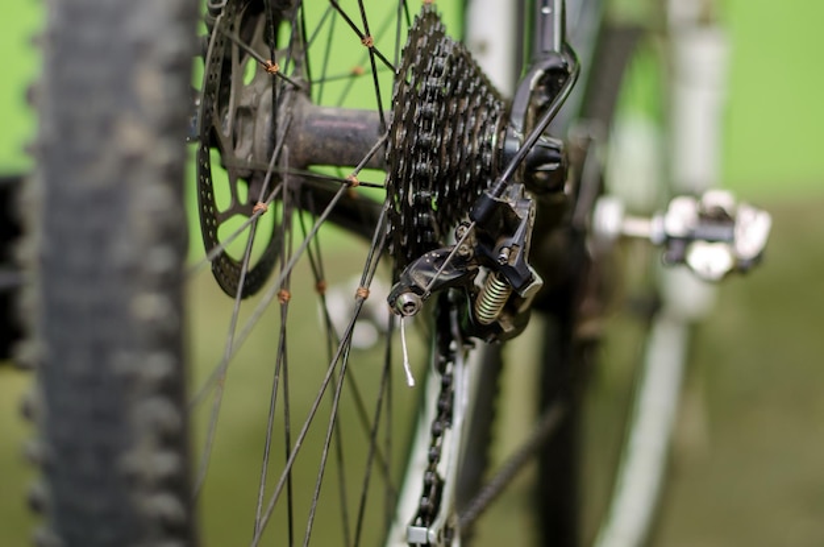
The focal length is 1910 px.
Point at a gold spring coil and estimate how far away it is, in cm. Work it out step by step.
Position in the image: (491, 298)
Endpoints: (482, 323), (500, 277)
Size in pixels = √((500 - 482)² + (323 - 277)²) = 49 px
True size ≈ 2.4 cm
Depth = focal length · true size / size in pixels = 1910 · 2.4 / 49 = 93.6 cm
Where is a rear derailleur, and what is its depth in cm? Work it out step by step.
Position in the image: (481, 268)
Endpoints: (411, 315), (535, 203)
Size in pixels = √((535 - 411)² + (315 - 203)²) = 167 px
True size ≈ 8.1 cm
Depth = focal length · true size / size in pixels = 1910 · 8.1 / 167 = 92.6 cm
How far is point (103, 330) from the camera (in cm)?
74.3
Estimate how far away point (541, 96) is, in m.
1.024
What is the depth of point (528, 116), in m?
0.995
